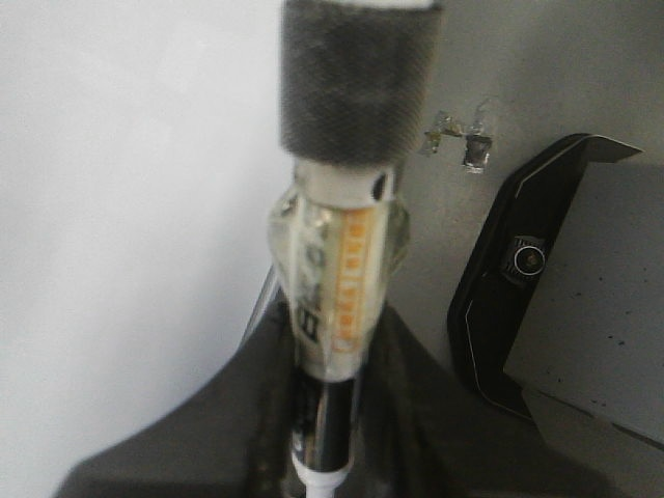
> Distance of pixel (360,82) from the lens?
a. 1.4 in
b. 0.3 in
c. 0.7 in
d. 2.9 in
d
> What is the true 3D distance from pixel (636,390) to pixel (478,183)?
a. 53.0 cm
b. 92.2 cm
a
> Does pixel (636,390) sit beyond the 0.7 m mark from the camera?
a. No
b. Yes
a
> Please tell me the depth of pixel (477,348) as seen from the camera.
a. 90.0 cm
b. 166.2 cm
a
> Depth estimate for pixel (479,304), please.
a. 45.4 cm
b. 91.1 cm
b
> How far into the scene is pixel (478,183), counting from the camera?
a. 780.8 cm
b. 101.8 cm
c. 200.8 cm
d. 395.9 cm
b
